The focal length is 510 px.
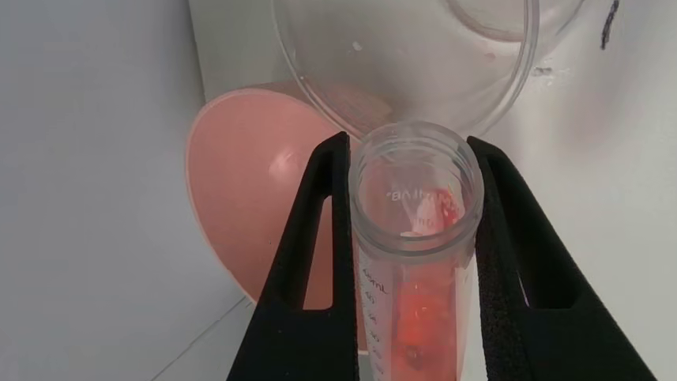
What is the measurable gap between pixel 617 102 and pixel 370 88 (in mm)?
126

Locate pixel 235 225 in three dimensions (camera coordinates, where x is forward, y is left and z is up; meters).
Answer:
(0.313, 0.061, -0.021)

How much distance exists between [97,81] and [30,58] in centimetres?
3.8

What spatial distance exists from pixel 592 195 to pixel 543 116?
0.149 ft

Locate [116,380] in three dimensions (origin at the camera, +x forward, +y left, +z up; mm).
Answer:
(377, 158, -135)

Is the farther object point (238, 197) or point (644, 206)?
point (238, 197)

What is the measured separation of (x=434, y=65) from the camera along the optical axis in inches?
9.89

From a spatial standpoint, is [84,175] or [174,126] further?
[174,126]

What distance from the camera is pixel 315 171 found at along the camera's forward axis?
0.12 m

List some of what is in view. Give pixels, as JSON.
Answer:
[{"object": "clear beaker", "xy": [404, 9]}]

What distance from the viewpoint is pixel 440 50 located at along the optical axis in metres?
0.24

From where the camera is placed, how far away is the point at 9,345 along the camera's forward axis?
0.994 ft

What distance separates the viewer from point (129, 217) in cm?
34.5

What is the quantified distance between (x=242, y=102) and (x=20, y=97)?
12.0cm

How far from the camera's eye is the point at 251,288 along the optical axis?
1.022 ft

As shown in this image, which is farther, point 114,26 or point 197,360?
point 197,360

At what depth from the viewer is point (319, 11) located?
27.5cm

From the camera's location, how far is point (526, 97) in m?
0.23
